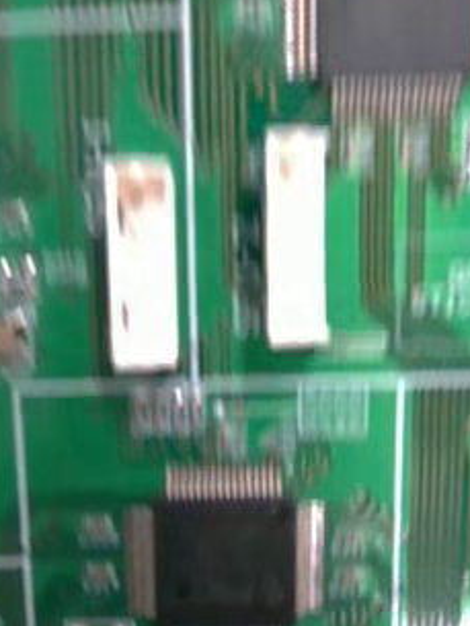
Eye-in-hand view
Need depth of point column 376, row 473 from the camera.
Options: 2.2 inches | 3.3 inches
2.2 inches
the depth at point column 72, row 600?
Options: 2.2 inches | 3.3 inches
2.2 inches
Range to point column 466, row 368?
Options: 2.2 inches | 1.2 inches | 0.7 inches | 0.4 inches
2.2 inches
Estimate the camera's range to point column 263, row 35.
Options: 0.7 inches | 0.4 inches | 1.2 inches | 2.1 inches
2.1 inches
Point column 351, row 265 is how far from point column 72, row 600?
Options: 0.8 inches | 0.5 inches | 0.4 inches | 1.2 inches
1.2 inches
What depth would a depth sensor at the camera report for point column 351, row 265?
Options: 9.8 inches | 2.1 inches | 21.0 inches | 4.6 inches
2.1 inches
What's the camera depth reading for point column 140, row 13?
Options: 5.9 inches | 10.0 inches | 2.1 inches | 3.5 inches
2.1 inches
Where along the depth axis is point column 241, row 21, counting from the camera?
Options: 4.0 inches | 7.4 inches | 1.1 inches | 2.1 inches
2.1 inches
